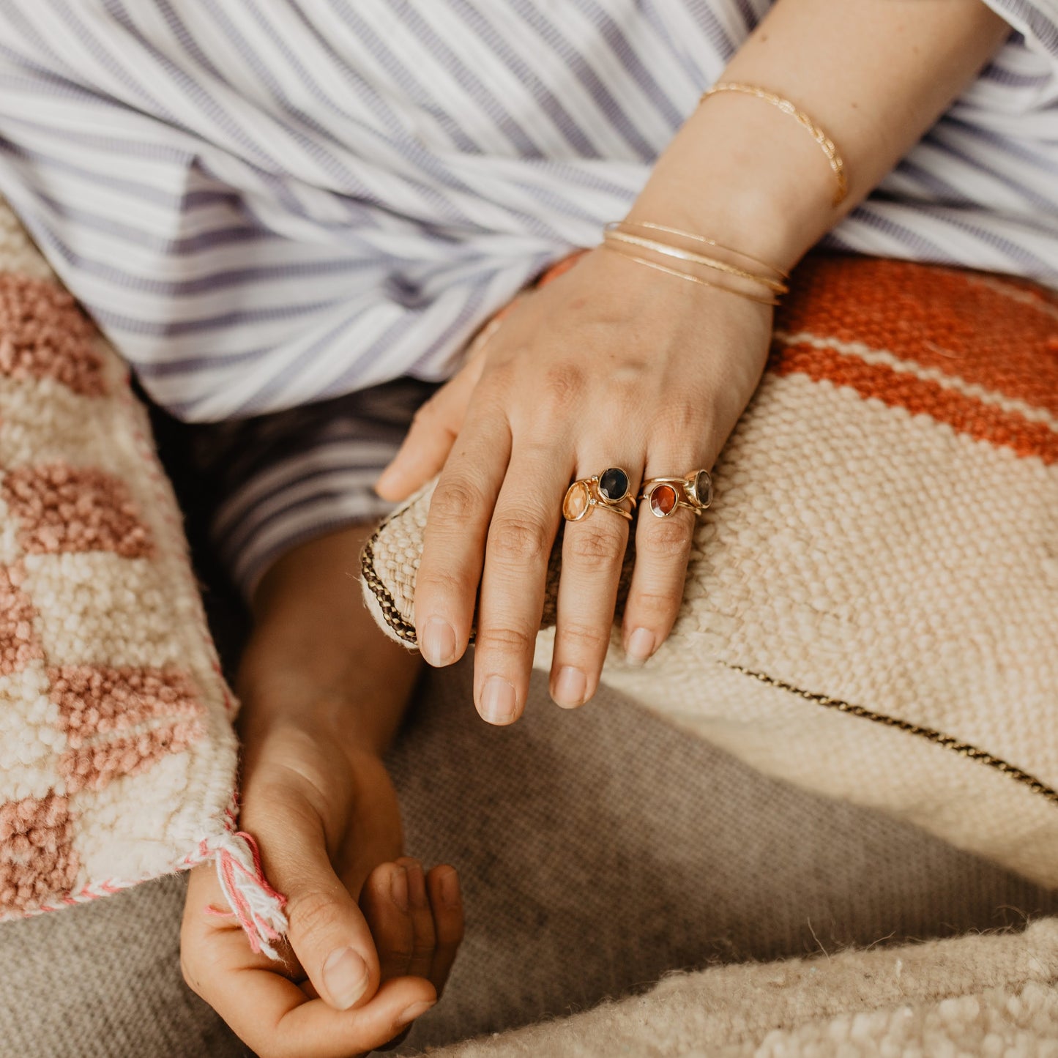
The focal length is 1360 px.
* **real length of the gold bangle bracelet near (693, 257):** 6.2 centimetres
